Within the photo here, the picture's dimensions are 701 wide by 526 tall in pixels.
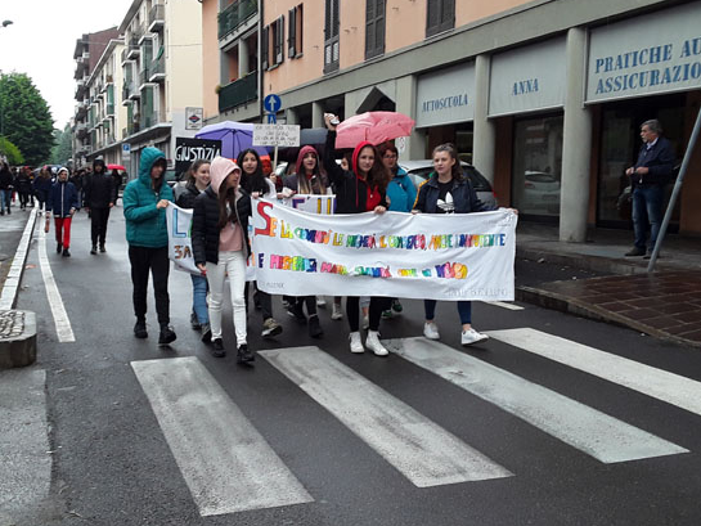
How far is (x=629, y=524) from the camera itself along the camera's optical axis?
377cm

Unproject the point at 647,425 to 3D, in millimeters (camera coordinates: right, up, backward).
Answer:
(1858, -1015, -5179)

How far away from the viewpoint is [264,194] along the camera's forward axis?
815 centimetres

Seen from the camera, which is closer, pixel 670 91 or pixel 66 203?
pixel 670 91

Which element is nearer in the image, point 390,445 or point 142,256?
point 390,445

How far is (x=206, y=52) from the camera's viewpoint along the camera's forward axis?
44.4 metres

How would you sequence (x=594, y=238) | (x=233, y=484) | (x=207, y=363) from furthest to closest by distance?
(x=594, y=238) → (x=207, y=363) → (x=233, y=484)

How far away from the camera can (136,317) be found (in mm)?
8254

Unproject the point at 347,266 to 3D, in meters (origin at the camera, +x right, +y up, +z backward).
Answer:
(-0.03, -0.04, -7.77)

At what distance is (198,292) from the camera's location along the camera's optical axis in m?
8.17

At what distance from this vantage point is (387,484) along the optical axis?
4.22m

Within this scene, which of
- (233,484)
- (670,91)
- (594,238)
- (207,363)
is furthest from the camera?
(594,238)

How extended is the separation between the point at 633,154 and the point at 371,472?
45.9 ft

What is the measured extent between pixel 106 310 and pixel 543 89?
393 inches

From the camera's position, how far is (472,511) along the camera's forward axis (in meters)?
3.90

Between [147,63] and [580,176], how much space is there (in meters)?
56.7

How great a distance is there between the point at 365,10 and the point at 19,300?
16.2 meters

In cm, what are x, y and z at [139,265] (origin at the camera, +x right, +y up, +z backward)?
(-210, -3, -803)

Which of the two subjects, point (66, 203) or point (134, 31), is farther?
point (134, 31)

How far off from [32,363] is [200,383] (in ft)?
5.46

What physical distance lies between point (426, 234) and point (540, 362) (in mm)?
1742

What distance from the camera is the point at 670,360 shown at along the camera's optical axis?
269 inches

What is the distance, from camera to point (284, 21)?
31.3m
